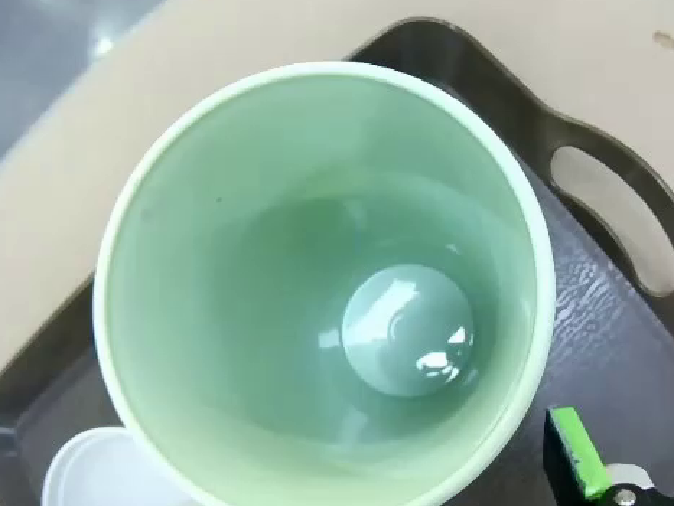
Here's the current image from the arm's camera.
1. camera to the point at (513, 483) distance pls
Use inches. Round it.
9 in
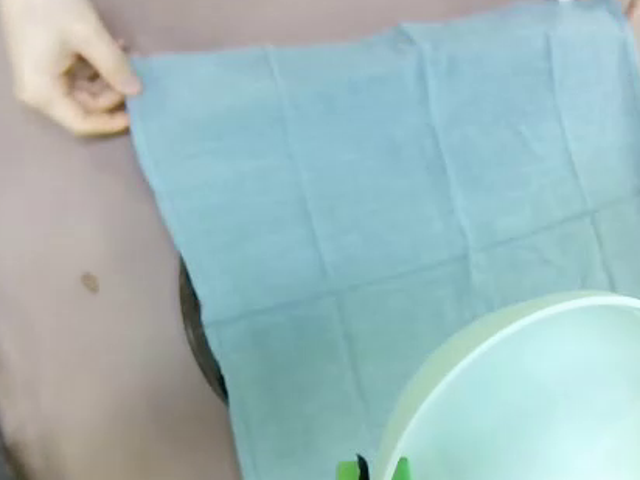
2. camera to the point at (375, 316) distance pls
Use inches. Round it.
16 in
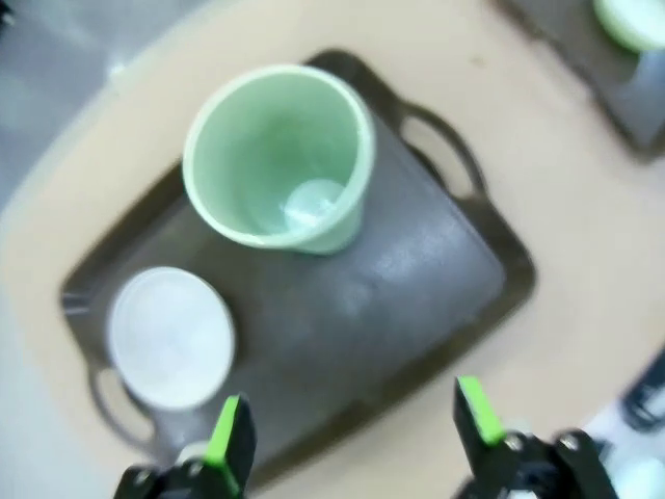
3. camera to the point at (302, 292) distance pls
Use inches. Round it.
12 in
